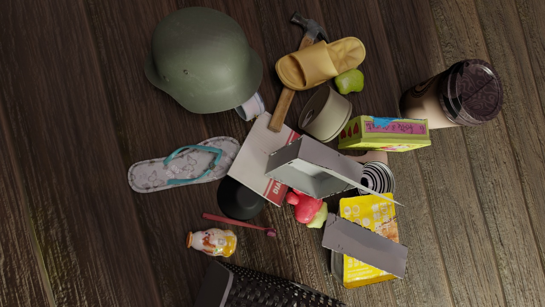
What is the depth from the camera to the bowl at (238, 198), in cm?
93.1
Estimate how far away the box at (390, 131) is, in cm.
105.3
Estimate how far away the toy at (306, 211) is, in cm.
99.2
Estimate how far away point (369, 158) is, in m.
1.083
